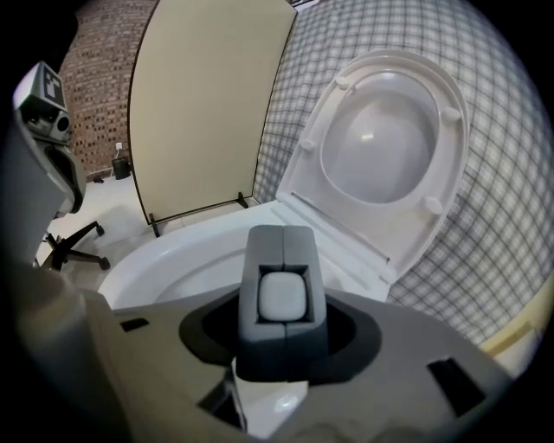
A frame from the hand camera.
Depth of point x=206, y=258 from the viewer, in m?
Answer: 0.243 metres
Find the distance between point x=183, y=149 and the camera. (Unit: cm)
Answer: 61.5 centimetres
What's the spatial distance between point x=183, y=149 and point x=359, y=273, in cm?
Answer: 97.6 centimetres
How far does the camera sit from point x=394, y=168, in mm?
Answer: 227 millimetres
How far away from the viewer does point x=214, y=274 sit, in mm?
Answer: 296 millimetres
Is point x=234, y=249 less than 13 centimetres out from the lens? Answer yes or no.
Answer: no
